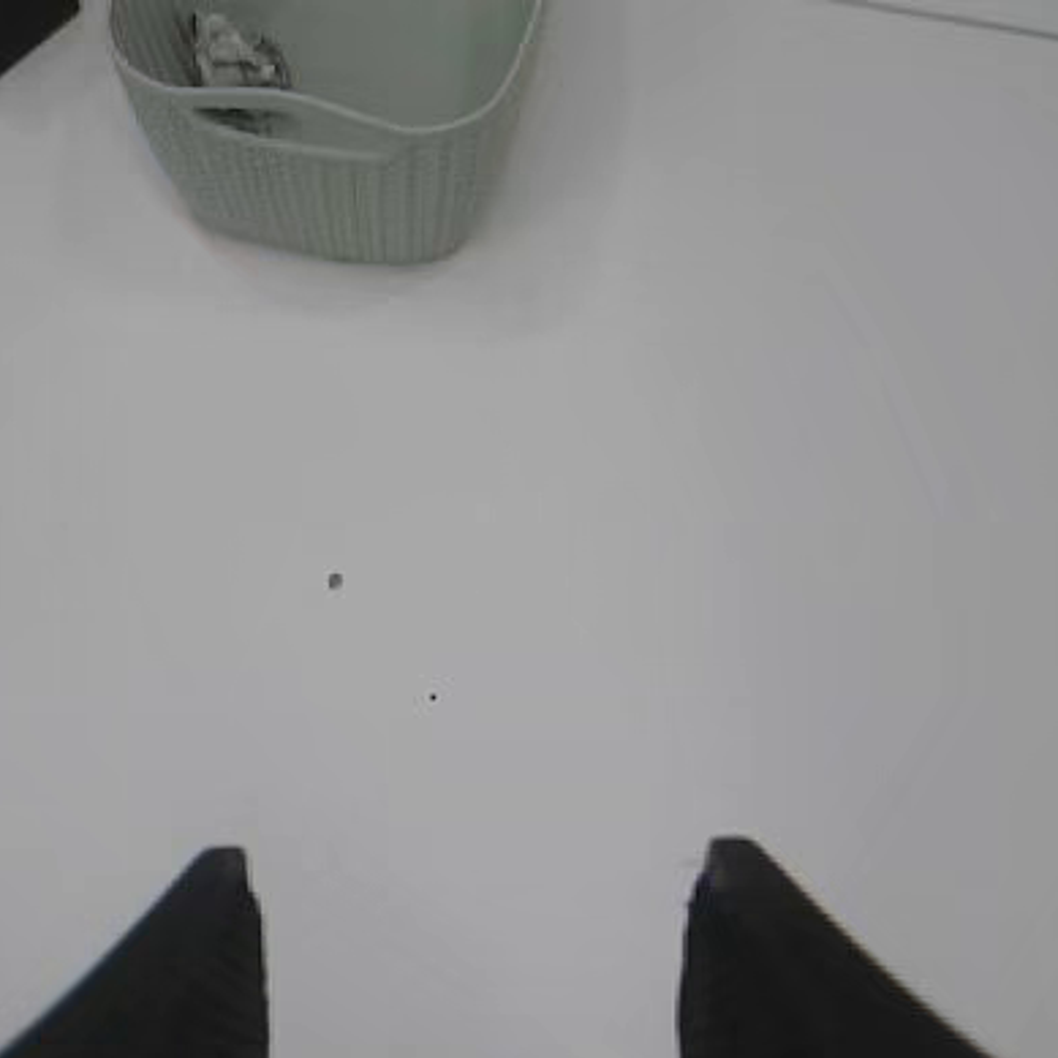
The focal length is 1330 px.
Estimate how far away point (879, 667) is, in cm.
48.0
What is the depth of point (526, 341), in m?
0.53
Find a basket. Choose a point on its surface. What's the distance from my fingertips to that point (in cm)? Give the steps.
Where the fingertips would meet: pixel (468, 881), depth ~ 12.1 cm
Basket: pixel (325, 164), depth ~ 48.1 cm
Ahead = object depth - fingertip depth = 48.1 - 12.1 = 36.0 cm
Right of the fingertips ~ -5.5 cm
Down from the fingertips ~ -18.2 cm
Straight-line distance = sqrt(ahead**2 + right**2 + down**2) = sqrt(36.0**2 + (-5.5)**2 + (-18.2)**2) = 40.7 cm
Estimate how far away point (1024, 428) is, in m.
0.52
